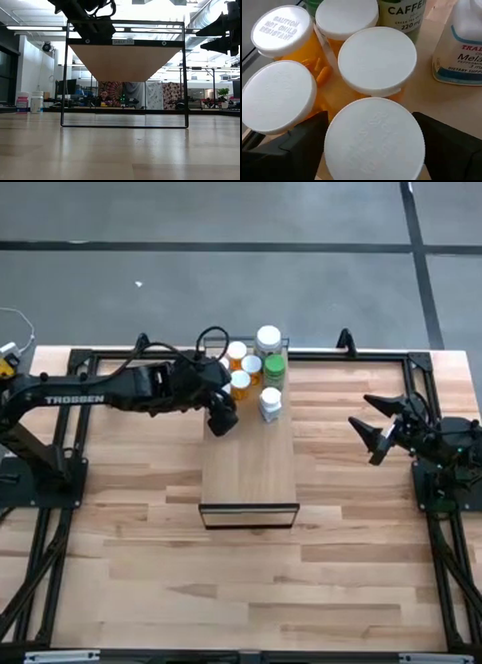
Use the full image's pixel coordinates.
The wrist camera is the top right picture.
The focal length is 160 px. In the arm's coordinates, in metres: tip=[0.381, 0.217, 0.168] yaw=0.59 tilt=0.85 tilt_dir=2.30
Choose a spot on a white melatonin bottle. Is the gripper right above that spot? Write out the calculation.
White melatonin bottle: pixel (477, 42)
Spot straight below the gripper: (373, 119)
Error right in the picture ≈ 0.068 m
Error up in the picture ≈ 0.039 m
Picture right, in the arm's axes = (cos(yaw), sin(yaw)) = (cos(0.59), sin(0.59)) = (0.831, 0.556)
Picture up, in the arm's axes = (-sin(yaw), cos(yaw)) = (-0.556, 0.831)
Move = error right × picture right + error up × picture up = 0.068 × (0.831, 0.556) + 0.039 × (-0.556, 0.831) = (0.035, 0.070) m
Target = tip + move = (0.381, 0.217) + (0.035, 0.070) = (0.416, 0.287) m
Length of the move = √(0.035² + 0.070²) = 0.078 m
Lined up (within 0.02 m)? 0.078 ≥ 0.02, so no
